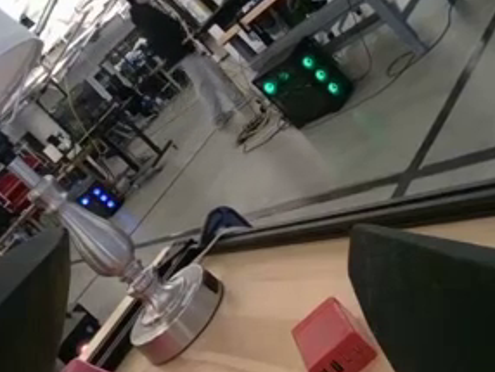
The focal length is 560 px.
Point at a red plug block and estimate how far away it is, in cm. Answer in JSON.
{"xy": [336, 352], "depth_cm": 39.2}
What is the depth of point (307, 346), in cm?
41.5
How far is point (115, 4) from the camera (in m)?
4.891
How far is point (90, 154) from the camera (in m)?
5.006
